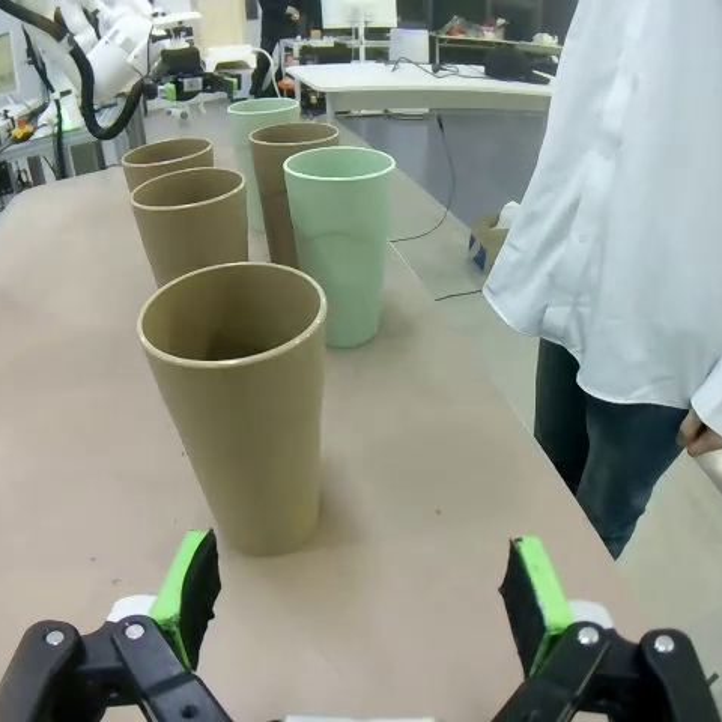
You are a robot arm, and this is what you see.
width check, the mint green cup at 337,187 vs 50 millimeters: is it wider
Yes

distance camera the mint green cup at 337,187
374 millimeters

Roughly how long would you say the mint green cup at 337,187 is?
175 millimeters

